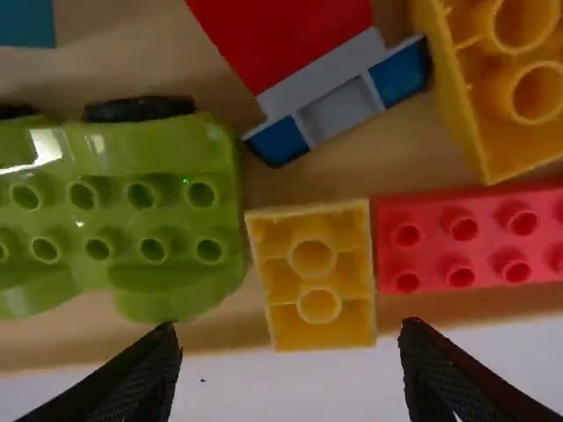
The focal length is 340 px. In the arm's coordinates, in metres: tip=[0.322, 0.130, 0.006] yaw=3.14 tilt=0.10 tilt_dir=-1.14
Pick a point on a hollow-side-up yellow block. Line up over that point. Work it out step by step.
Hollow-side-up yellow block: pixel (318, 281)
Where the gripper would land: (292, 314)
Offset right in the picture ≈ 0.008 m
Offset up in the picture ≈ 0.012 m
Picture right, in the arm's axes = (cos(yaw), sin(yaw)) = (cos(3.14), sin(3.14)) = (-1.000, 0.002)
Picture up, in the arm's axes = (-sin(yaw), cos(yaw)) = (-0.002, -1.000)
Move = offset right × picture right + offset up × picture up = 0.008 × (-1.000, 0.002) + 0.012 × (-0.002, -1.000) = (-0.008, -0.012) m
Target = tip + move = (0.322, 0.130) + (-0.008, -0.012) = (0.314, 0.118) m
Distance to move = √((-0.008)² + (-0.012)²) = 0.014 m
Lined up before the move (within 0.02 m)? 0.014 < 0.02, so yes
